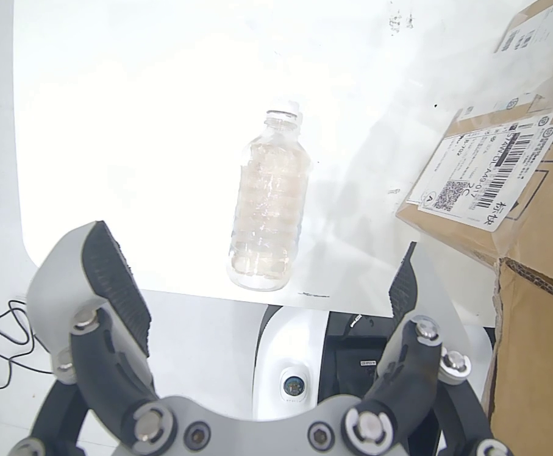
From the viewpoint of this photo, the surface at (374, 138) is 310 millimetres away.
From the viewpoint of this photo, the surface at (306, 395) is 664 millimetres away.
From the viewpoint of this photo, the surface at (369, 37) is 289 millimetres away.
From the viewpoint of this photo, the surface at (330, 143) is 311 millimetres away.
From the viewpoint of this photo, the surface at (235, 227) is 293 millimetres away.
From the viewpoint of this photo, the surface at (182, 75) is 297 millimetres away.
